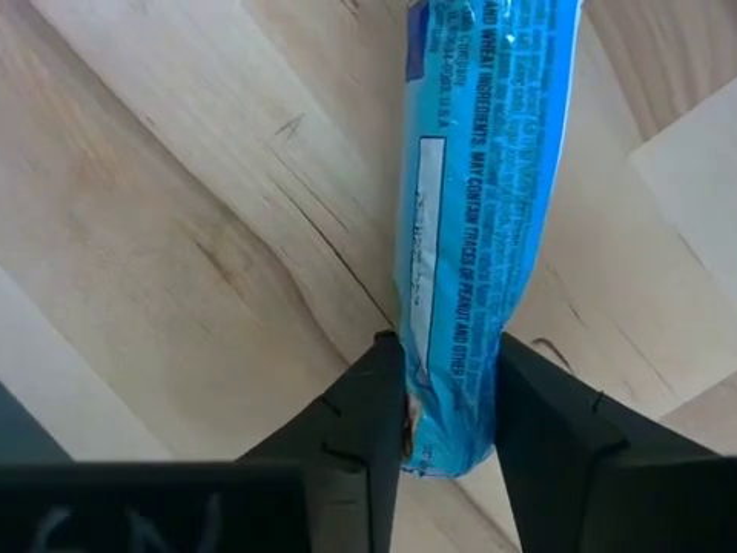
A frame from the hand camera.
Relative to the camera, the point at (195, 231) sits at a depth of 12 centimetres.
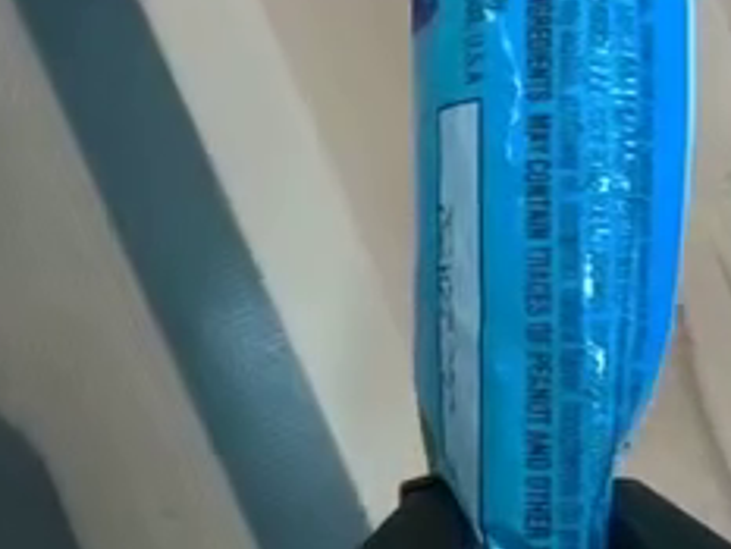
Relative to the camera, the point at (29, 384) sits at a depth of 24 centimetres.
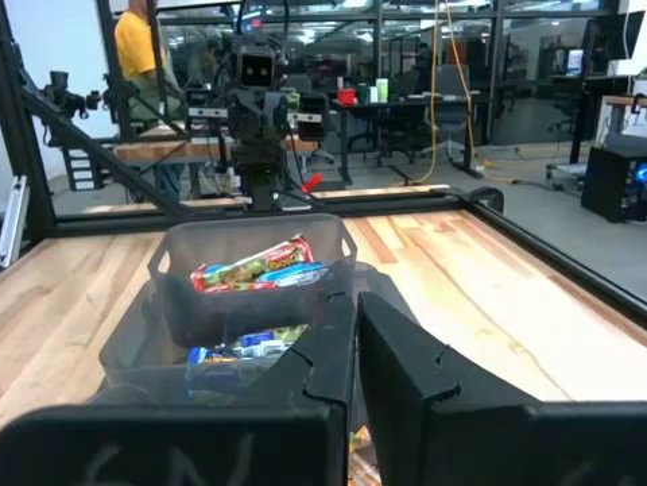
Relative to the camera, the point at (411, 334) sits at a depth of 8 centimetres.
